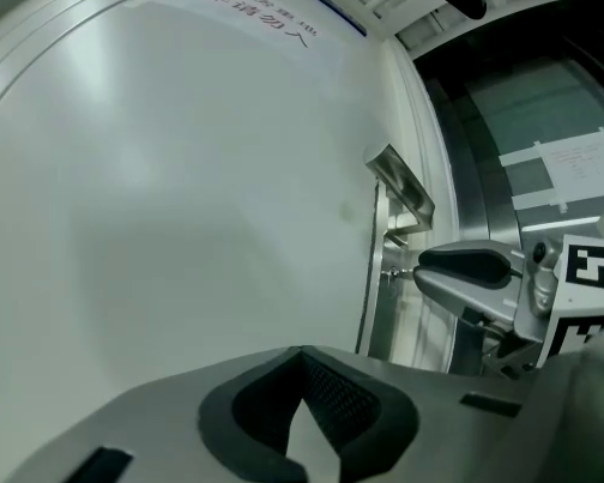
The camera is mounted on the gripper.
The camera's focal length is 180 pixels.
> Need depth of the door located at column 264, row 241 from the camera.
About 13.7 centimeters
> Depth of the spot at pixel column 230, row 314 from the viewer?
About 11.4 centimeters
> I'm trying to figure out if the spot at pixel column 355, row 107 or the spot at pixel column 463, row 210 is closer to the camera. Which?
The spot at pixel column 355, row 107
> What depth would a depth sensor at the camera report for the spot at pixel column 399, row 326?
About 21.6 centimeters
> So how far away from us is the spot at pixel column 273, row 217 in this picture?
About 14.5 centimeters
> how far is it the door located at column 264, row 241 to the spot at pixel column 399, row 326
About 21.6 centimeters
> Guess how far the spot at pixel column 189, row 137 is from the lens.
About 11.5 centimeters
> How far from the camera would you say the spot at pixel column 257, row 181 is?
About 14.1 centimeters
